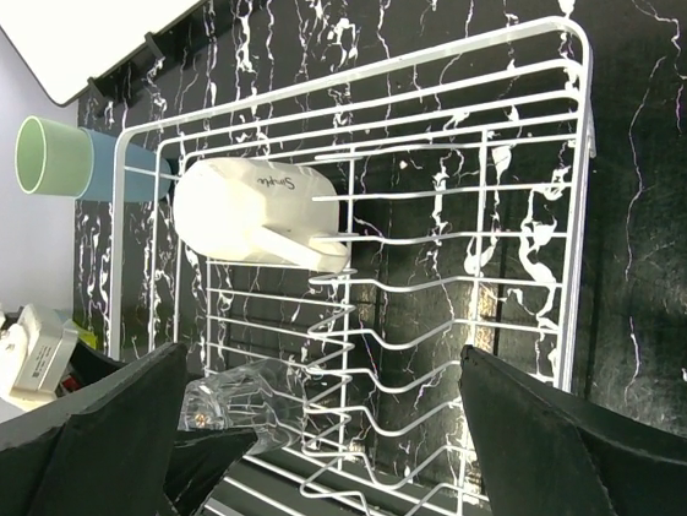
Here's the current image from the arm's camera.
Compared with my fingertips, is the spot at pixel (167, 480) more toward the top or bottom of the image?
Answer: bottom
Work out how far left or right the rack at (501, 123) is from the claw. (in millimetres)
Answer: 126 right
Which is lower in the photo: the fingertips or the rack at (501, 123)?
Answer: the fingertips
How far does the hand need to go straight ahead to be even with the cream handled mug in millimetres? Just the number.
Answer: 173
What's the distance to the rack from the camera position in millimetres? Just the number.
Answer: 335
